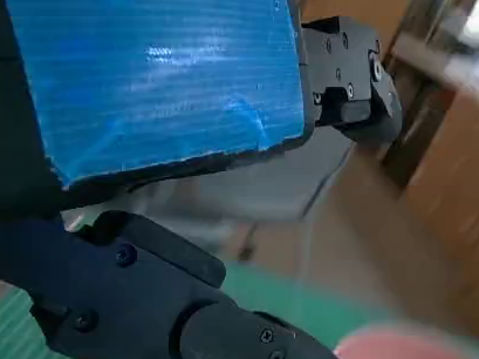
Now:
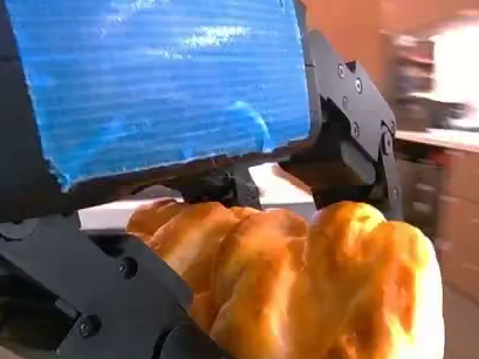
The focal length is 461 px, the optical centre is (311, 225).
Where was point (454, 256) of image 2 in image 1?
[425, 189]
